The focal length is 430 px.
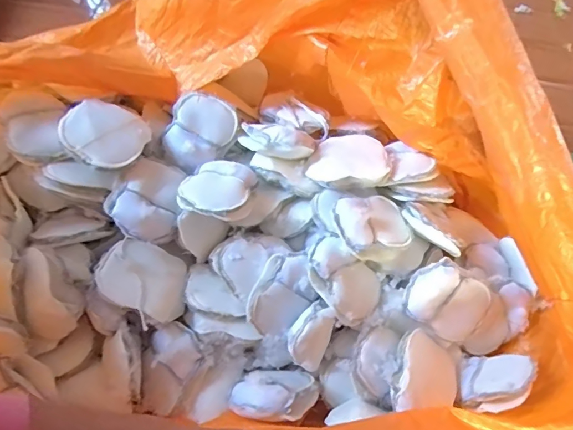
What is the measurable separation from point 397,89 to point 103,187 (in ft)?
1.96

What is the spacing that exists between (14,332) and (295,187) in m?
0.58

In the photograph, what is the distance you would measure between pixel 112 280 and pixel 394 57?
68.1 centimetres

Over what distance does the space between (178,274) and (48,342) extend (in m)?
0.26

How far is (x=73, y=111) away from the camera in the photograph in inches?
33.10

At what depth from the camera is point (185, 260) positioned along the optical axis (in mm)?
883

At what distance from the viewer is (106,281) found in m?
0.80

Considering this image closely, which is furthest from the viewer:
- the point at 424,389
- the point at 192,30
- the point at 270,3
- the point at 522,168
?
the point at 192,30

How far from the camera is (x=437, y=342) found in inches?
33.13

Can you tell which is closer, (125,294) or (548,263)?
(548,263)

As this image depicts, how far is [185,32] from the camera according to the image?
0.99m

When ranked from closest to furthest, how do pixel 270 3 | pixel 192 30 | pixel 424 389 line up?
pixel 424 389, pixel 270 3, pixel 192 30

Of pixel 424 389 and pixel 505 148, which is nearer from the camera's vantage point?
pixel 505 148

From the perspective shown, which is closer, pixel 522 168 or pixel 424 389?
pixel 522 168

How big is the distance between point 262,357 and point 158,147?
1.606 feet

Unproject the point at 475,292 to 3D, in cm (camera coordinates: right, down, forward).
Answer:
(37.2, 15.5, 81.6)

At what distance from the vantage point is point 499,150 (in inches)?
25.76

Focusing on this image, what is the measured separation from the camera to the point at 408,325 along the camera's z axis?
838mm

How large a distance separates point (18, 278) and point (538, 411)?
970 millimetres

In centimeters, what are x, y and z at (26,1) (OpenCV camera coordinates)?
(-87.7, -71.5, 152.3)

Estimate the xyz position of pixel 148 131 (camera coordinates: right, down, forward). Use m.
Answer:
(-0.283, -0.168, 0.897)

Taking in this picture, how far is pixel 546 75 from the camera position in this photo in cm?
143.4

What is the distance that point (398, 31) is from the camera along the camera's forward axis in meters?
0.81
